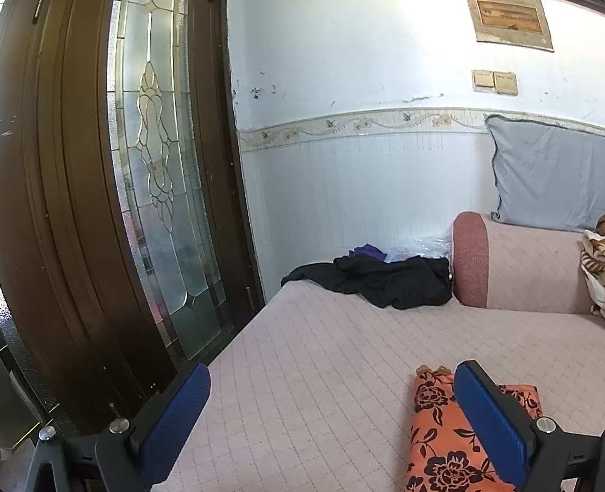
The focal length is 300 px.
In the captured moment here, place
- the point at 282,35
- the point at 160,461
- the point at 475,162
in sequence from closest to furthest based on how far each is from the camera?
the point at 160,461 → the point at 475,162 → the point at 282,35

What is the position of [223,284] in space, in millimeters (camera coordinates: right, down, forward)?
(-323, 149, 1169)

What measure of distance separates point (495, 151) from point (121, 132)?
3.759 feet

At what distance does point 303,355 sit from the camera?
0.610 metres

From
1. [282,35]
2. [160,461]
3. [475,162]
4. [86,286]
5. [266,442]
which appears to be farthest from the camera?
[282,35]

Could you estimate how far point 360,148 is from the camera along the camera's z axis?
1.058 m

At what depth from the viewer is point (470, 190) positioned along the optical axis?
914 mm

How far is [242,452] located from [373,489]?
213mm

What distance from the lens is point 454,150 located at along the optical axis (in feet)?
2.962

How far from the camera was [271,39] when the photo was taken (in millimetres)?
1035

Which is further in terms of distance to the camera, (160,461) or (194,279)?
(194,279)

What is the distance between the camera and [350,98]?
39.62 inches

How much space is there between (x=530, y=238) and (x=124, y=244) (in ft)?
3.838

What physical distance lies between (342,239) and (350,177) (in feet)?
0.853

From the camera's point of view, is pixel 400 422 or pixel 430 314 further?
pixel 430 314

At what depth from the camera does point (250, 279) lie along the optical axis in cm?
130.8

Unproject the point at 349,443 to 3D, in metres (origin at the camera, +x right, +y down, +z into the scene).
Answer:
(0.067, 0.300, 0.373)

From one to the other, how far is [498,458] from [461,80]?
1112mm

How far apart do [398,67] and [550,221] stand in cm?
74.3

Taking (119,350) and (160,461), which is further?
(119,350)

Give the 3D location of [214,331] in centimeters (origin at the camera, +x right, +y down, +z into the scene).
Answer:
(-35.8, 33.1, 110.7)

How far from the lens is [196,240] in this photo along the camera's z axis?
1.031m

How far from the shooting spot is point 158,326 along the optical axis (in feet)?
2.793
